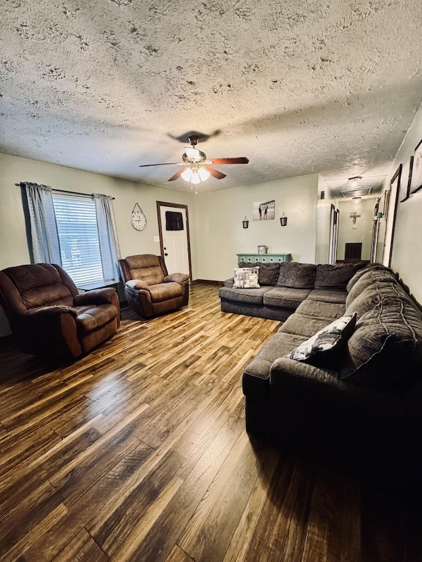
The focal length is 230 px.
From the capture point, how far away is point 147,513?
1.12m

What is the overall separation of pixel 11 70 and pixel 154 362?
104 inches

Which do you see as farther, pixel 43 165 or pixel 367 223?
pixel 367 223

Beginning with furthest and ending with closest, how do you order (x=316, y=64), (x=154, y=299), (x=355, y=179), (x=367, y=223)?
1. (x=367, y=223)
2. (x=355, y=179)
3. (x=154, y=299)
4. (x=316, y=64)

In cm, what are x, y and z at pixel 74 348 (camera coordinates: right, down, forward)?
(-151, 75, 252)

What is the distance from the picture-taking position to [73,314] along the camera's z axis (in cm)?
252

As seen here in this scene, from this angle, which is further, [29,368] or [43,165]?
[43,165]

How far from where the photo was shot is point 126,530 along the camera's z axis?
105 cm

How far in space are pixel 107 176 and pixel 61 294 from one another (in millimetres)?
2434

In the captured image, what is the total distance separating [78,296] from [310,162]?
4325mm

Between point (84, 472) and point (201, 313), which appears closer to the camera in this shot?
point (84, 472)

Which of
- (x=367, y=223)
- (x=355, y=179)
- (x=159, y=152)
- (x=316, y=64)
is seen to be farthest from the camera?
(x=367, y=223)

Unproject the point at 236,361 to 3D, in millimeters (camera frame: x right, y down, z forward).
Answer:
(272, 861, 2430)

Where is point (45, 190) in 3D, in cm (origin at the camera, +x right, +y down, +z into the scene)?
(-250, -137, 342)

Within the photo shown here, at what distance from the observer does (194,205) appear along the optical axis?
6430 millimetres

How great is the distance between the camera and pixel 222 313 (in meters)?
4.00

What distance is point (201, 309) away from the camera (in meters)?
4.27

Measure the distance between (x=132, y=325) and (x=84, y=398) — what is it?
1.67 meters

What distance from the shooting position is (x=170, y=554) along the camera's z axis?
96 cm

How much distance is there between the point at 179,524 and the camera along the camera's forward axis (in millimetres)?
1062

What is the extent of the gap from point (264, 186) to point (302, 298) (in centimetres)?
315

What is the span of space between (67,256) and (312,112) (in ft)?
13.2

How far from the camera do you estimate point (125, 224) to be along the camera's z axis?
4.66 m
